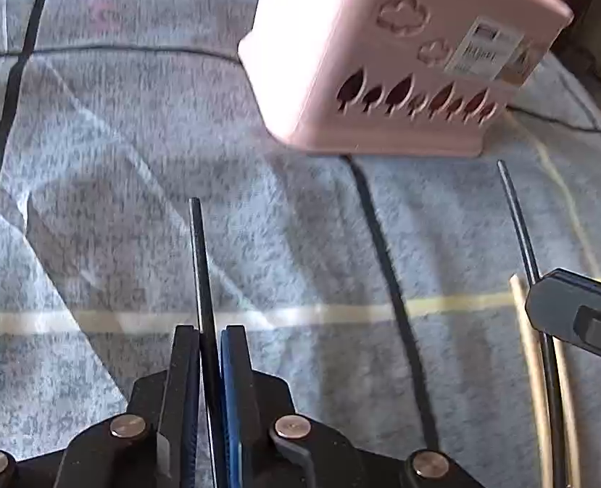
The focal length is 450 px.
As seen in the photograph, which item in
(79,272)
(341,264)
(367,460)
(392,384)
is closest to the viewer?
(367,460)

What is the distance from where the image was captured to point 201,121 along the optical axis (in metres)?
0.198

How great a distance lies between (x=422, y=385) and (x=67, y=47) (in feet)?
0.773

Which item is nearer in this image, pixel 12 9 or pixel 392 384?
pixel 392 384

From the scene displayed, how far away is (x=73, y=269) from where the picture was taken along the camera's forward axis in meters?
0.139

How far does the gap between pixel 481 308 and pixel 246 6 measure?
234mm

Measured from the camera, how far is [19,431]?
10.6cm

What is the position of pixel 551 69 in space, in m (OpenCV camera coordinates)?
(0.296, -0.188, 0.423)

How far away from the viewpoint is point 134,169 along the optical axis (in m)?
0.170

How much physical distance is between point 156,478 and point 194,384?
28 mm

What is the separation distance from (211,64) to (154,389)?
186 millimetres

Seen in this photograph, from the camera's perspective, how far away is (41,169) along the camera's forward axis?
15.5 cm

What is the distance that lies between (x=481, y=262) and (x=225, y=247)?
0.128m

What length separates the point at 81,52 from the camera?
0.650 feet

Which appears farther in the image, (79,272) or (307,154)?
(307,154)

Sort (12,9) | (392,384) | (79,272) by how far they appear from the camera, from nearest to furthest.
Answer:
(79,272)
(392,384)
(12,9)

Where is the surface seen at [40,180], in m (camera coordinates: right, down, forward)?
(-0.101, -0.025, 0.152)

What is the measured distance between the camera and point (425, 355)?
0.561 feet

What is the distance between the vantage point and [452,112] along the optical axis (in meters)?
0.230

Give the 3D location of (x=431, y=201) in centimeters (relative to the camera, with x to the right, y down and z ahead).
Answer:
(6.7, -2.1, 22.0)

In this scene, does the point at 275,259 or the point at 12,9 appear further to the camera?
the point at 12,9

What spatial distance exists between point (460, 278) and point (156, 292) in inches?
5.32

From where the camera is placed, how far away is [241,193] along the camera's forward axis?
18.2cm
